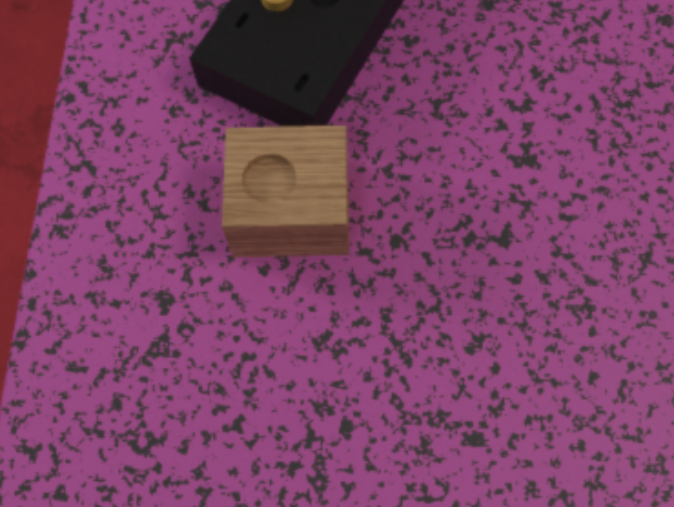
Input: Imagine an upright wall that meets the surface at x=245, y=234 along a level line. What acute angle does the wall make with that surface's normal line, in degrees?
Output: about 89 deg
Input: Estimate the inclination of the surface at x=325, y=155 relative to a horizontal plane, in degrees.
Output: about 0 deg
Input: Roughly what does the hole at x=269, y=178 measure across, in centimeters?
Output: about 3 cm
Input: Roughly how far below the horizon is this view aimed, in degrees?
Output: about 70 deg
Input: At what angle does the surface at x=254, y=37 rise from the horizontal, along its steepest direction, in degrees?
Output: about 0 deg
